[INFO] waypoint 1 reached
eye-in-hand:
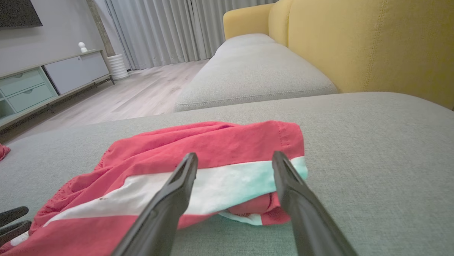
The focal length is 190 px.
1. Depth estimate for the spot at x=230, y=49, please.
The depth of the spot at x=230, y=49 is 1.47 m.
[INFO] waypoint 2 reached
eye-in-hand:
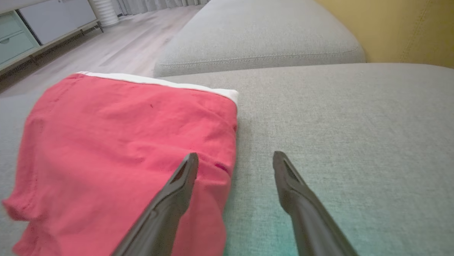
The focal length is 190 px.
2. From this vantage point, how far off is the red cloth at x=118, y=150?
The estimated depth of the red cloth at x=118, y=150 from the camera is 0.13 m.
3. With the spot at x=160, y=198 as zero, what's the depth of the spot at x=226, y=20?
Taking the spot at x=160, y=198 as the reference, the spot at x=226, y=20 is farther away by 0.53 m.
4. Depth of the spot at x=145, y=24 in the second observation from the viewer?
The spot at x=145, y=24 in the second observation sits 2.54 m from the camera.
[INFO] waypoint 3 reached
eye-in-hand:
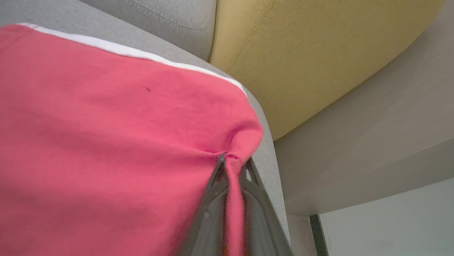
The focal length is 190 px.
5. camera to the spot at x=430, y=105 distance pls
The spot at x=430, y=105 is at a depth of 0.32 m.
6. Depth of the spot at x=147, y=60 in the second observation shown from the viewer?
The distance from the camera to the spot at x=147, y=60 in the second observation shown is 1.53 m.
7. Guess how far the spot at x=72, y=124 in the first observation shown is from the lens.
The photo places the spot at x=72, y=124 in the first observation shown at a depth of 1.66 m.
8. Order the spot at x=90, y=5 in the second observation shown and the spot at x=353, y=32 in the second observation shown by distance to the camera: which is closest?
Comparing how far the spot at x=90, y=5 in the second observation shown and the spot at x=353, y=32 in the second observation shown are from the camera, the nearer is the spot at x=353, y=32 in the second observation shown.
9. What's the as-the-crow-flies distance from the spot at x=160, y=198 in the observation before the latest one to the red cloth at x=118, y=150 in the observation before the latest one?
The straight-line distance between the spot at x=160, y=198 in the observation before the latest one and the red cloth at x=118, y=150 in the observation before the latest one is 0.07 m.
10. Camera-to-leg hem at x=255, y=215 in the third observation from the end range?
The camera sees the leg hem at x=255, y=215 in the third observation from the end at a depth of 0.16 m.
